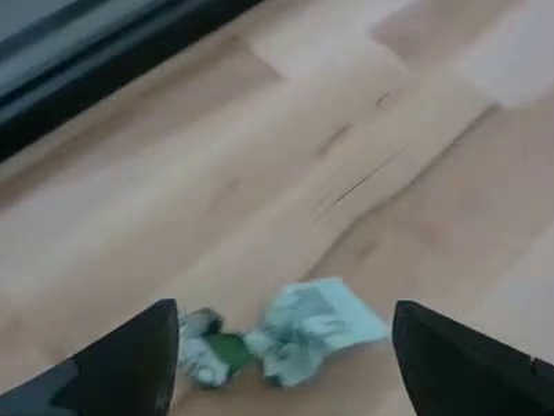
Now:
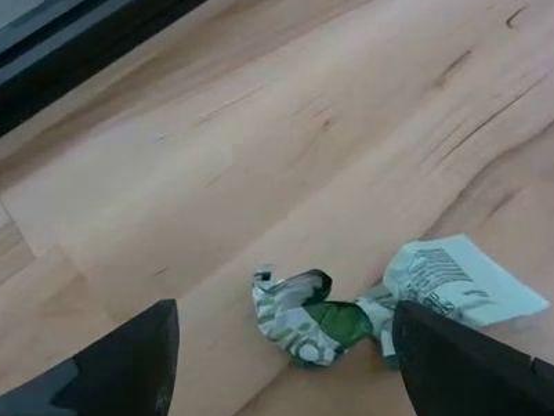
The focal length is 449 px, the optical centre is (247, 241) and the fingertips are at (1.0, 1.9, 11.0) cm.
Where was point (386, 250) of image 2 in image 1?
[271, 291]
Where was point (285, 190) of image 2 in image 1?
[195, 241]
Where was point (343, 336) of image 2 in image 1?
[232, 362]
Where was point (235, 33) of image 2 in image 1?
[157, 108]
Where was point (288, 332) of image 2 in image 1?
[188, 359]
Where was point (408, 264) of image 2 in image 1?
[286, 301]
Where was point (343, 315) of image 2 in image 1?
[231, 344]
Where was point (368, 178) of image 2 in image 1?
[262, 231]
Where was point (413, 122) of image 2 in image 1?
[300, 184]
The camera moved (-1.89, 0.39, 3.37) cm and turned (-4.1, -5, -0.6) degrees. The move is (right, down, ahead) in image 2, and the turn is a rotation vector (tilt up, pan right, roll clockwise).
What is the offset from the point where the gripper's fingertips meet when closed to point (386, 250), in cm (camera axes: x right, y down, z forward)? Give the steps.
In image 1: (271, 291)
Lens distortion: small
With the camera's turn undone = (271, 291) rotated by (4.1, 5, 0.6) degrees = (310, 259)
Shift in x = 310 - 386 = -76 px
Pixels from centre = 310 - 247 = 63 px
Depth = (focal length * move right - pixels from centre * move ahead) / shift = (449 * (-1.89) - 63 * 3.37) / (-76) = (-848.61 - 212.31) / (-76) = -1060.92 / (-76) = 14.0 cm
Right of the camera = (x - centre x) * depth / focal length = (386 - 247) * 14.0 / 449 = 4.3 cm
Down from the camera = (y - centre y) * depth / focal length = (250 - 241) * 14.0 / 449 = 0.3 cm
From the fingertips = (right, down, depth) - fingertips = (4.3, 0.3, 14.0) - (1.0, 1.9, 11.0) = (3.3, -1.6, 3.0) cm
Between the fingers? no
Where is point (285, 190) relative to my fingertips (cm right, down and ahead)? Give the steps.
In image 1: (195, 241)
Lens distortion: small
With the camera's turn undone = (195, 241) rotated by (4.1, 5, 0.6) degrees = (235, 209)
Shift in x = 235 - 285 = -50 px
Pixels from centre = 235 - 247 = -12 px
Depth = (focal length * move right - pixels from centre * move ahead) / shift = (449 * (-1.89) - (-12) * 3.37) / (-50) = (-848.61 - (-40.44)) / (-50) = -808.17 / (-50) = 16.2 cm
Right of the camera = (x - centre x) * depth / focal length = (285 - 247) * 16.2 / 449 = 1.4 cm
Down from the camera = (y - centre y) * depth / focal length = (190 - 241) * 16.2 / 449 = -1.8 cm
From the fingertips = (right, down, depth) - fingertips = (1.4, -1.8, 16.2) - (1.0, 1.9, 11.0) = (0.4, -3.7, 5.2) cm
Between the fingers? no
